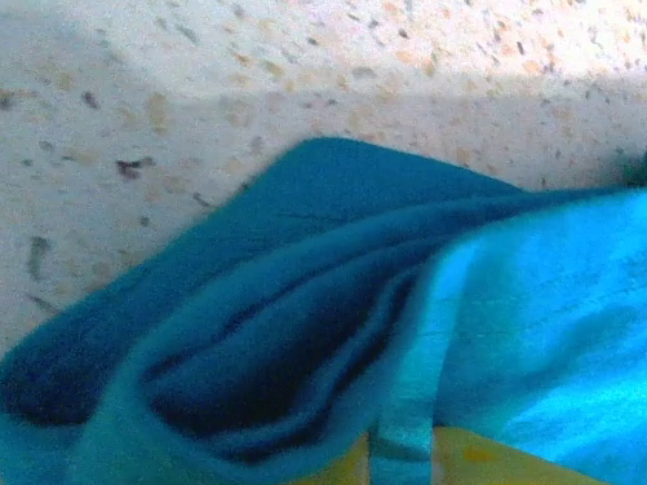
approach-axis distance from fingertips to the blue cloth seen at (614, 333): 2.2 cm
the blue cloth in-plane end effector correction: right: 4.6 cm, up: 1.2 cm
